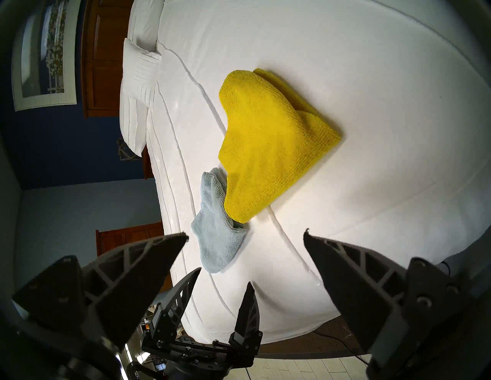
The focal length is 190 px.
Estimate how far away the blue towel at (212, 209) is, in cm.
31.7
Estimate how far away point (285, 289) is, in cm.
21.3
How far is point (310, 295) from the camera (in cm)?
19.2
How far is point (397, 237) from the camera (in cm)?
11.7
